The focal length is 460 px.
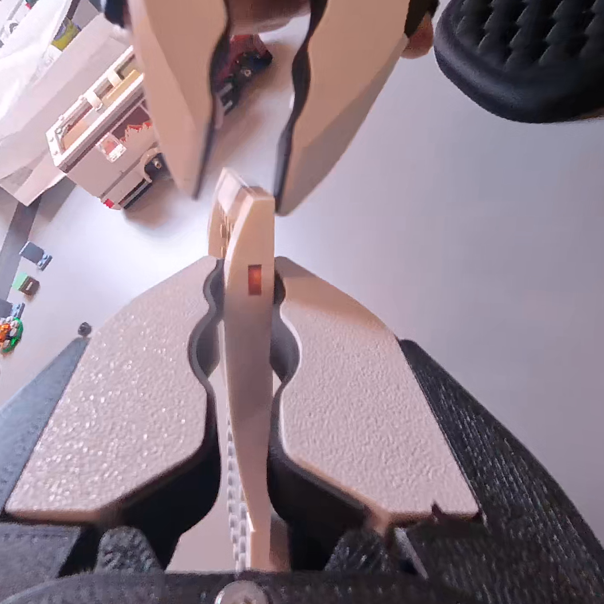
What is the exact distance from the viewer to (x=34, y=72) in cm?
42.0

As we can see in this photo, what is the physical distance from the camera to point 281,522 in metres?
0.198

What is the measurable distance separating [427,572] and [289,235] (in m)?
0.241

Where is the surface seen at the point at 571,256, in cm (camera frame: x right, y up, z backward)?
(11.2, 2.0, -21.2)

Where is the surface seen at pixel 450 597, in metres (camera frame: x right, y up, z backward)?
(0.016, -0.033, -0.054)

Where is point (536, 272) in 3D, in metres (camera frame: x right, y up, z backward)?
(0.099, 0.013, -0.215)

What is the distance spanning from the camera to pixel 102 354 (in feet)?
0.285

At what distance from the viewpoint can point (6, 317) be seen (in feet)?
1.290

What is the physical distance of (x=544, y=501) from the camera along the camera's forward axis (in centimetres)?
7.0

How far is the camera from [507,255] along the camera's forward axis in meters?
0.224

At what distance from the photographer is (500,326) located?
21.2 centimetres

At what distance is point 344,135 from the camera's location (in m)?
0.126

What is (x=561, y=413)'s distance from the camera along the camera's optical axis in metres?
0.189
